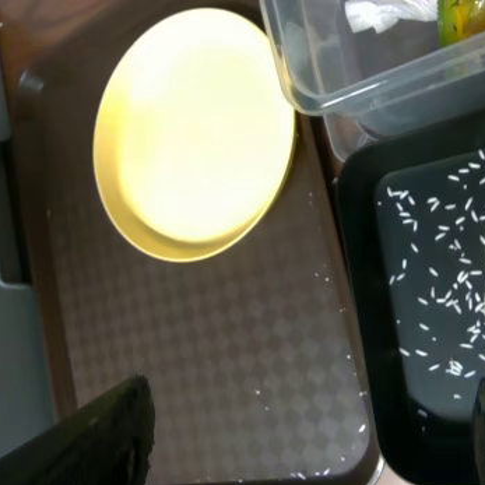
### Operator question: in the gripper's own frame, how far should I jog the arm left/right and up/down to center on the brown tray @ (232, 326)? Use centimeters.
5.7 left, 11.9 down

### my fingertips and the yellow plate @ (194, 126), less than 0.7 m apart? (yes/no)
yes

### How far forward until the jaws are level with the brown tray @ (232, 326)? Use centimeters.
20.9

